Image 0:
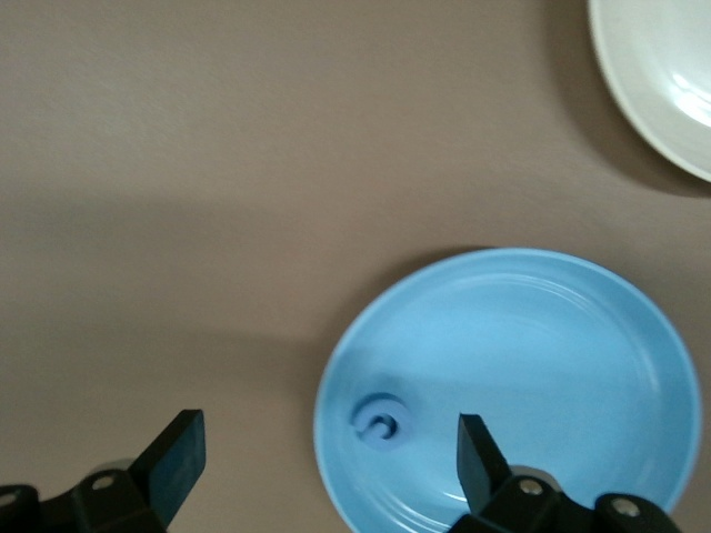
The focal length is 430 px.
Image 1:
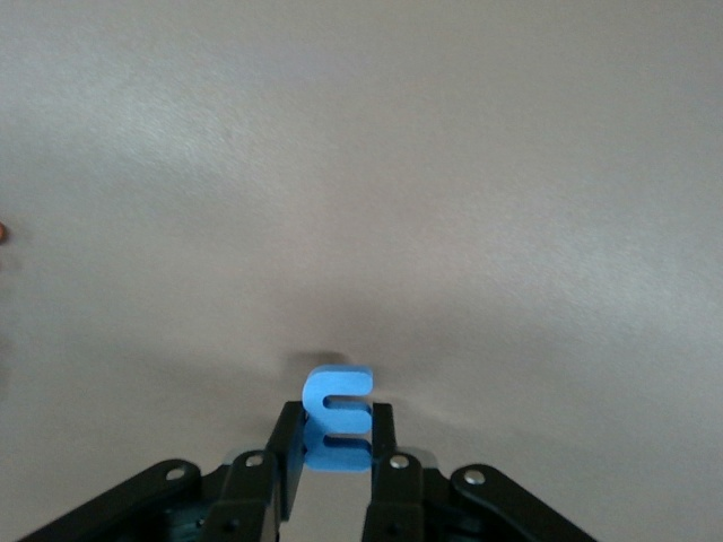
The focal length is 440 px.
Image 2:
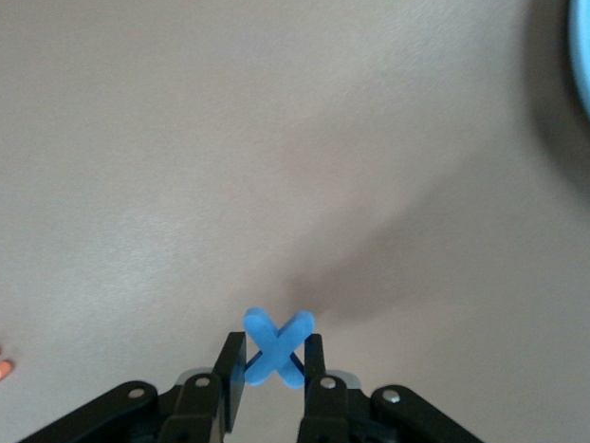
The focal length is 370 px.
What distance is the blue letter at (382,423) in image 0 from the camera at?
About 238 millimetres
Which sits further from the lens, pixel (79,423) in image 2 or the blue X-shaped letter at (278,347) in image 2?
The blue X-shaped letter at (278,347) in image 2
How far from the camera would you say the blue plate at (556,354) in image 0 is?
About 237 millimetres
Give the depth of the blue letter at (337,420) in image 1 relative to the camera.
About 144 millimetres
